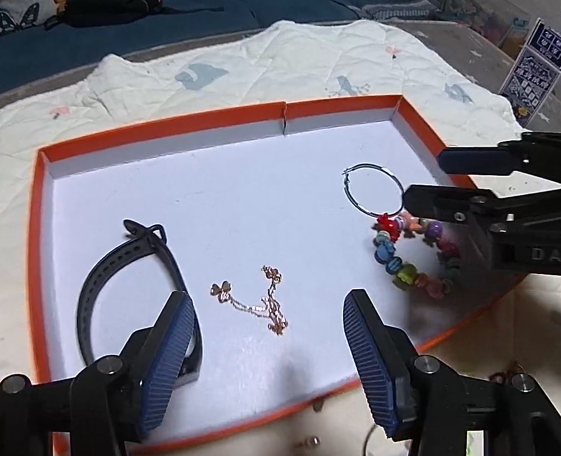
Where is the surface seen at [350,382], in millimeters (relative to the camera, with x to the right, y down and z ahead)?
(36, 80, 164)

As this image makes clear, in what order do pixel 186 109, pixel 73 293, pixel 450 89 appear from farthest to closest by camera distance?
1. pixel 450 89
2. pixel 186 109
3. pixel 73 293

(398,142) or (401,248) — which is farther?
(398,142)

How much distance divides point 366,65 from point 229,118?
0.20m

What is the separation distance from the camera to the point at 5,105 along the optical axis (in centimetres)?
25.8

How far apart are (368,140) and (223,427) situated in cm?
24.0

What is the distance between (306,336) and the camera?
0.18m

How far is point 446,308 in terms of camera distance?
0.673ft

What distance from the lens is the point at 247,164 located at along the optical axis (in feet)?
0.80

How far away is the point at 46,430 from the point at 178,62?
1.104 feet

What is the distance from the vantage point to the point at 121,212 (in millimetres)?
205

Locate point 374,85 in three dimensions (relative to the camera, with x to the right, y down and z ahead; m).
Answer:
(0.099, -0.146, 0.328)

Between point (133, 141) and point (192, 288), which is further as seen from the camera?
point (133, 141)

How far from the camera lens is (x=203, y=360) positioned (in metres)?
0.17

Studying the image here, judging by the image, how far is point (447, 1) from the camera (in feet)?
4.67

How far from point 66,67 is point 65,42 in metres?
0.20

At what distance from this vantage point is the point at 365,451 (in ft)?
0.50
